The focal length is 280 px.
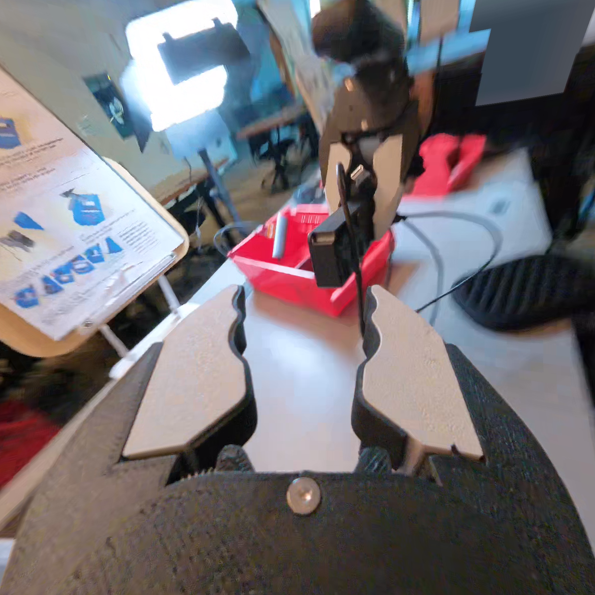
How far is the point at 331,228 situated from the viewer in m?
0.211

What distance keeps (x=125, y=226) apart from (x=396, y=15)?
2440 mm

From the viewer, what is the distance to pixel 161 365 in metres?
0.082

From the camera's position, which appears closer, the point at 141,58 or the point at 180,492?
the point at 180,492

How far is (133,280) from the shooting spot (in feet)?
1.717

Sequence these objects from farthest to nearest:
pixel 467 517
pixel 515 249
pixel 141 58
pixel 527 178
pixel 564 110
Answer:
pixel 527 178, pixel 141 58, pixel 515 249, pixel 564 110, pixel 467 517

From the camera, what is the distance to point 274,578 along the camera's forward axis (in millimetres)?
39

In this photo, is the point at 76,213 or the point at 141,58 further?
the point at 141,58

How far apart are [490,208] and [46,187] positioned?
83.1 centimetres

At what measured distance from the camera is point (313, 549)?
0.042 meters

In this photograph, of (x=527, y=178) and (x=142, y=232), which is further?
(x=527, y=178)

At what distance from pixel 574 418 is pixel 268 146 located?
3.894 meters

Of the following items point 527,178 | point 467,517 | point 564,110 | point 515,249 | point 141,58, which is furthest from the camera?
point 527,178

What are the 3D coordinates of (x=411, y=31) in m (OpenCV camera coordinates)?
(1.098, -2.544, 2.703)

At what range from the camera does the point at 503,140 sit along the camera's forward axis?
13.29 inches

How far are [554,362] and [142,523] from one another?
428 mm

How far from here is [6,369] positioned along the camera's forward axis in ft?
5.997

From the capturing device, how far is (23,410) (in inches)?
58.67

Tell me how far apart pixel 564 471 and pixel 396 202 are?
0.968ft

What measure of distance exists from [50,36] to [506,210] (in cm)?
582.4

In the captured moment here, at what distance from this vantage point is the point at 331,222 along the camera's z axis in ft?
0.736

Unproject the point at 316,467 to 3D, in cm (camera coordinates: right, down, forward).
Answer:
(2.4, 20.3, 32.2)

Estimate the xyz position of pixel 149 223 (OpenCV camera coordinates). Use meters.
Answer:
(-0.294, -0.145, 0.566)
